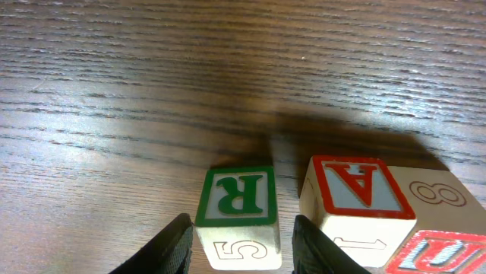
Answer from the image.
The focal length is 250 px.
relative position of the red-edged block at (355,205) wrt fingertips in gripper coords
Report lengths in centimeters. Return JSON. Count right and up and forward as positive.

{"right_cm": 3.7, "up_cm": 1.8, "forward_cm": -0.9}

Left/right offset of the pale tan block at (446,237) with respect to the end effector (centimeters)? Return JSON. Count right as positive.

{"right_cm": 6.6}

